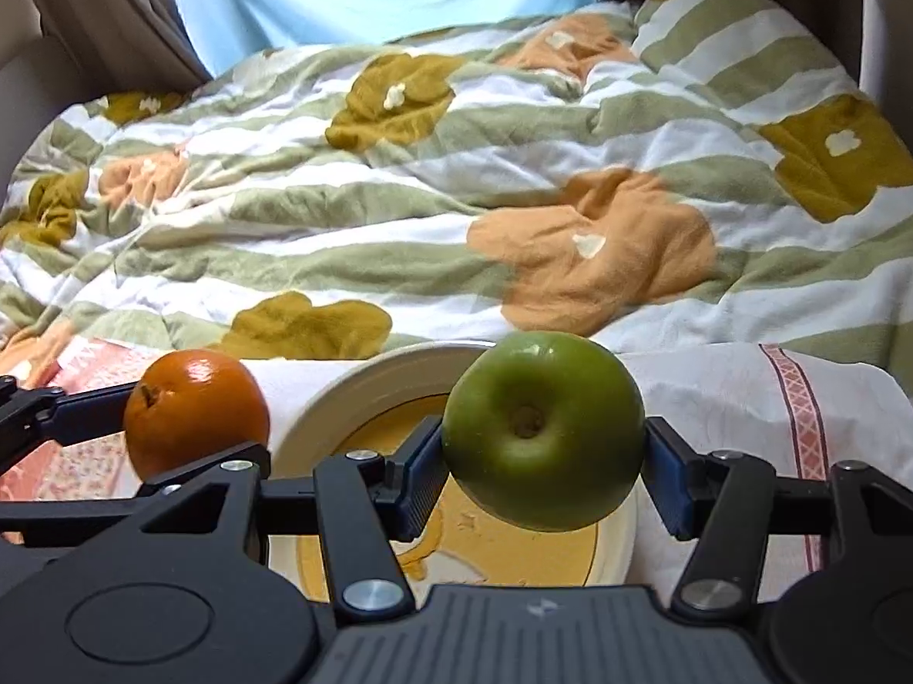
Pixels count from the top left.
To stack the orange near (195, 413) on top of the green apple, which way across the picture must the orange near (195, 413) be moved, left or right?
Answer: Right
Shifting my gaze from the green apple to the orange near (195, 413) in this shot, do my eyes move left or right?
Answer: Left
